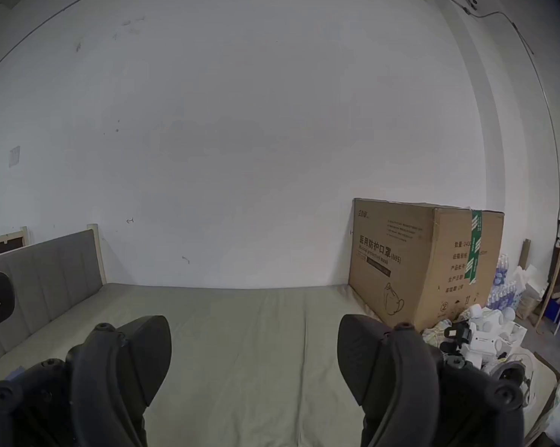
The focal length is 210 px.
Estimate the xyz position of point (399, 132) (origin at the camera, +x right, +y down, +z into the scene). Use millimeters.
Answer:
(751, -554, 1124)

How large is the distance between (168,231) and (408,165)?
1.470 metres

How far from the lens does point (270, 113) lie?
102.5cm

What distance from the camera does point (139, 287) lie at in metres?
1.020

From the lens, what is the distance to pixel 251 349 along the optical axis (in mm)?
635

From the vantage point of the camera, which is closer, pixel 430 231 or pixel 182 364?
pixel 182 364

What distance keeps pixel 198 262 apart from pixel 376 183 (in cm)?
109.6

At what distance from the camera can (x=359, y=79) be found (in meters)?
1.046

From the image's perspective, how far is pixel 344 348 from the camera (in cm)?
10.1

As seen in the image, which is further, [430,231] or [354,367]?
[430,231]

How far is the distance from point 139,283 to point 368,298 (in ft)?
4.176

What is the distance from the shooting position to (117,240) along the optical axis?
100.6 centimetres

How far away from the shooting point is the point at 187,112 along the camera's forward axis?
96.6 cm

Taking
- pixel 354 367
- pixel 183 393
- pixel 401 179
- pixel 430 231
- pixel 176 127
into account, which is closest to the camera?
pixel 354 367

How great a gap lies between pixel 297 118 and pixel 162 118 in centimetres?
73.2

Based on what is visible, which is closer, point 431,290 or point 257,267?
point 431,290

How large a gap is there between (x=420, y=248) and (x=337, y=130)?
0.757 metres

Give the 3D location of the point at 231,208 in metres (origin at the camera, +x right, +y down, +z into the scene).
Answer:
(-0.249, -0.080, 1.071)

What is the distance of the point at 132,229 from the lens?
1.013m

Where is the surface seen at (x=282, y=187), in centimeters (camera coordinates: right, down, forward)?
(1.5, -18.8, 109.1)

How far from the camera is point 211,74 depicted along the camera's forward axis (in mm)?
949

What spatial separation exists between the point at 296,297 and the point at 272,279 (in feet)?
0.592

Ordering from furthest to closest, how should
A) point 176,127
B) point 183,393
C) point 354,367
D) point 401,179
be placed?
point 401,179 → point 176,127 → point 183,393 → point 354,367
